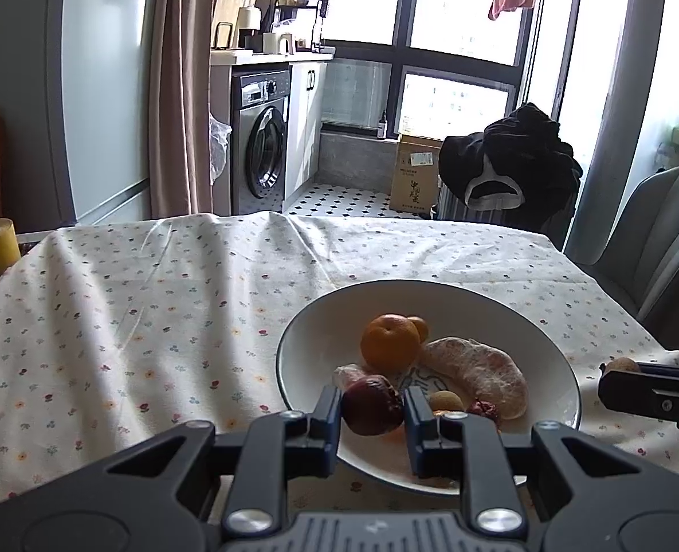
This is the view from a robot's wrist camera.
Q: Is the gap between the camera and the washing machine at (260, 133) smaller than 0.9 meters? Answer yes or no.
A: No.
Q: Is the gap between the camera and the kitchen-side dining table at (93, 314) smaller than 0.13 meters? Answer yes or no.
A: No.
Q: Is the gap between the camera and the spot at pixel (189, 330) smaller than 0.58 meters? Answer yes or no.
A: Yes.
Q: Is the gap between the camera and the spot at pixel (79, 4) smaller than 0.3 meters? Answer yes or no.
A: No.
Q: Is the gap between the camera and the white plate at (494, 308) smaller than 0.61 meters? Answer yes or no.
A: Yes.
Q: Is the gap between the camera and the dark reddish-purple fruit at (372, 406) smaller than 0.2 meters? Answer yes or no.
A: Yes.
